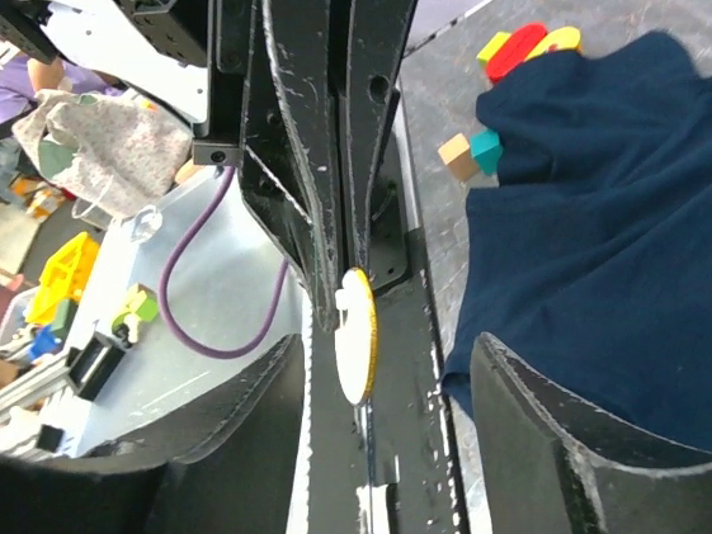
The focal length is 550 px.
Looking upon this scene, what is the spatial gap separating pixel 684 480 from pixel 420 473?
322 mm

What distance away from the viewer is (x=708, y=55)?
372 millimetres

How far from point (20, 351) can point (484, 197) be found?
2984 millimetres

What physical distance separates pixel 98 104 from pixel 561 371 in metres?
0.766

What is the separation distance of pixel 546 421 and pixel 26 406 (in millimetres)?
845

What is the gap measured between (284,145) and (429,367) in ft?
0.719

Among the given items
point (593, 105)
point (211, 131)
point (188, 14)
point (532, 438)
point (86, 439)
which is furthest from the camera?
point (86, 439)

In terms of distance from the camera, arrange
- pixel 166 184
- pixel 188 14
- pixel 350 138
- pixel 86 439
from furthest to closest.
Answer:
1. pixel 166 184
2. pixel 86 439
3. pixel 188 14
4. pixel 350 138

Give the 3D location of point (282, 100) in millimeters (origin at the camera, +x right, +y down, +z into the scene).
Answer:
(-23, -54, 180)

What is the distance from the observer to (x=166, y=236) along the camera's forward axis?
785 mm

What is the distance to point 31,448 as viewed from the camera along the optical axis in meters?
0.647

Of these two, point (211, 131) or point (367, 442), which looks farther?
point (367, 442)

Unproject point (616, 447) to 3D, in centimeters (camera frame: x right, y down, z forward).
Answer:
(3.5, 2.4, 7.0)

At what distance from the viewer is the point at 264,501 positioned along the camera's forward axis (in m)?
0.096

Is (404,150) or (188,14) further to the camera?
(404,150)

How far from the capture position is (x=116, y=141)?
2.730 ft

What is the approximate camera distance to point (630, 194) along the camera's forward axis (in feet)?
1.097

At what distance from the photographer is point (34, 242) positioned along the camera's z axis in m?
4.249

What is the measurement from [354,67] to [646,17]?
0.369 m

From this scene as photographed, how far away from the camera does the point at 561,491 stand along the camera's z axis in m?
0.064

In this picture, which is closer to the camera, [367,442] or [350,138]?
[350,138]

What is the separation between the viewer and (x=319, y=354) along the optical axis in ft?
1.502

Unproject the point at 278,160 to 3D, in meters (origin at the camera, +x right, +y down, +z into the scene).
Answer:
(-0.029, -0.040, 0.212)
